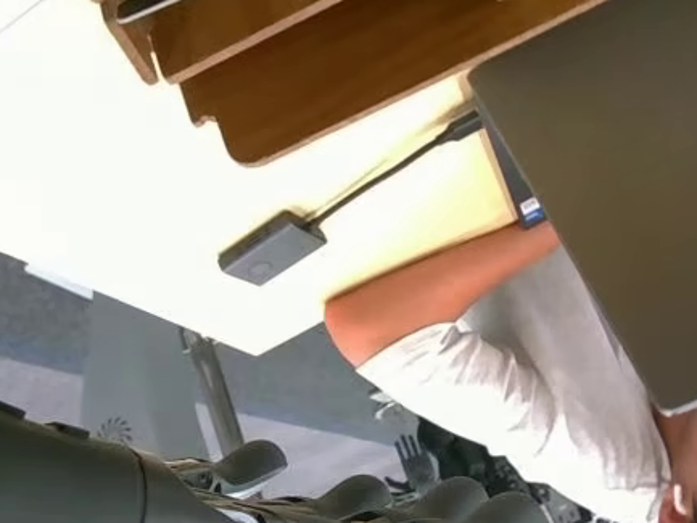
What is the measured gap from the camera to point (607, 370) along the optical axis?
634mm

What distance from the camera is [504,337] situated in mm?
660

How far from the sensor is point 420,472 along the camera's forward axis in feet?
6.66

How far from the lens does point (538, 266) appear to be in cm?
66.6

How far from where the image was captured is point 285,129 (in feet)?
0.76
